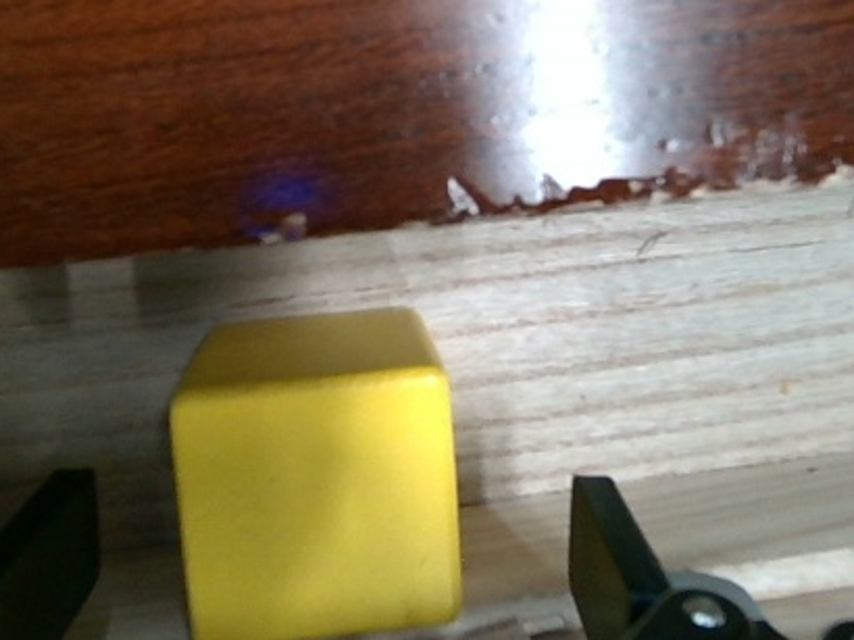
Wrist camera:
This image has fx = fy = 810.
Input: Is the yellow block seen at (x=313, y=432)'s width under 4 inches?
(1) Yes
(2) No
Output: 1
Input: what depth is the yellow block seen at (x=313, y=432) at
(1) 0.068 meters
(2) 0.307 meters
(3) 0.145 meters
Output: 3
